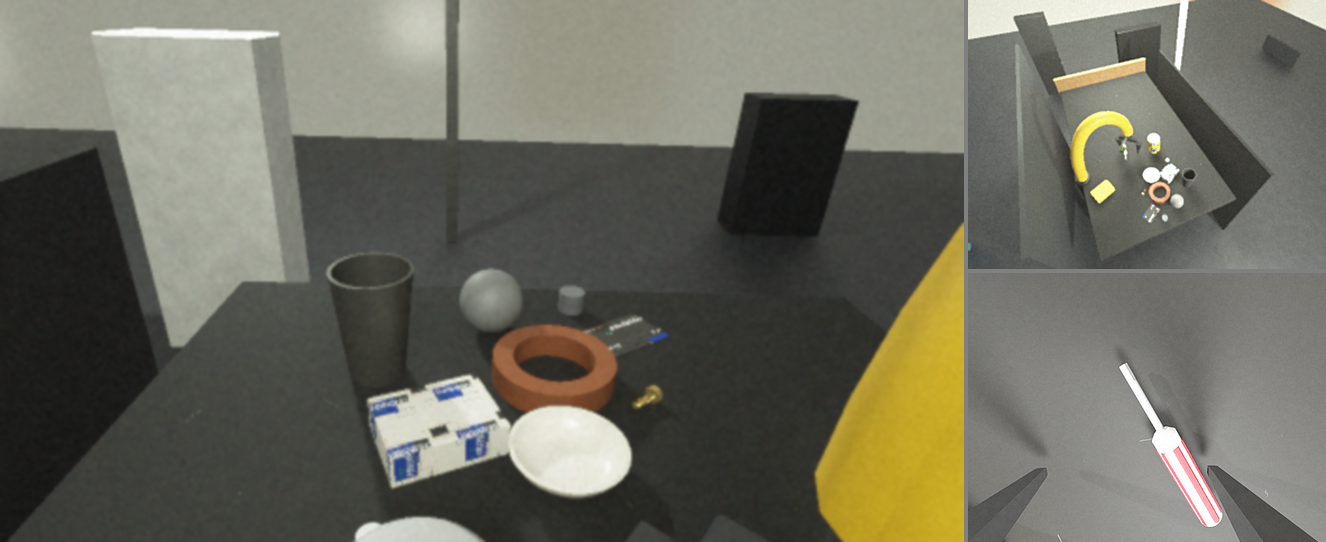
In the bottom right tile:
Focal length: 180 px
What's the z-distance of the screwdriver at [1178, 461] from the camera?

Approx. 0.101 m

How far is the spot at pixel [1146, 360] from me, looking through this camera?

Approx. 0.102 m

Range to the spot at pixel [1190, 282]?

Approx. 0.092 m

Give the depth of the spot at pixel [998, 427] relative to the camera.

Approx. 0.111 m

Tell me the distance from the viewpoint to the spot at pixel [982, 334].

Approx. 0.097 m

